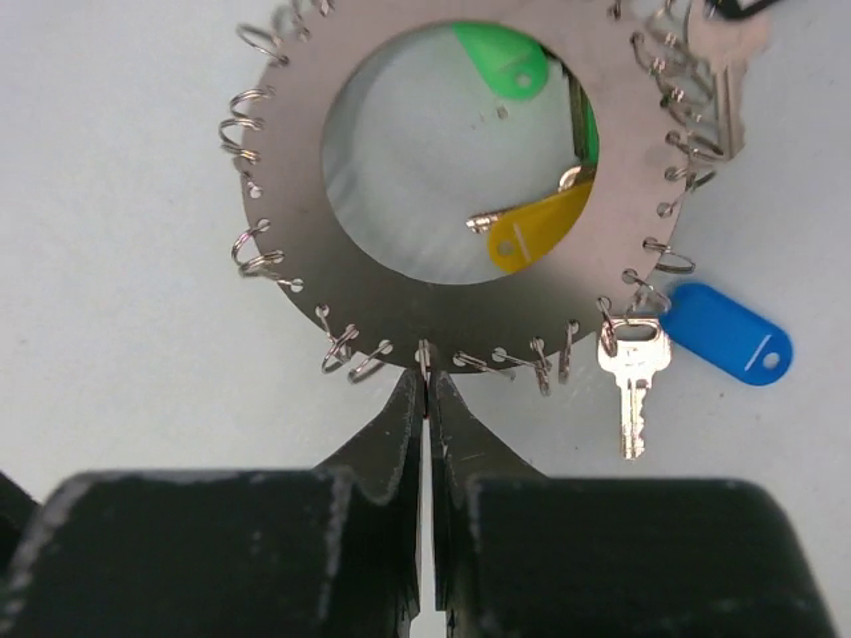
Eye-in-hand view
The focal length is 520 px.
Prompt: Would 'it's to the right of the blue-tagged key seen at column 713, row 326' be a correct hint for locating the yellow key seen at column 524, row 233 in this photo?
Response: no

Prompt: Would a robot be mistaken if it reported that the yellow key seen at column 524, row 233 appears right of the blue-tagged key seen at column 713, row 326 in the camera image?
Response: yes

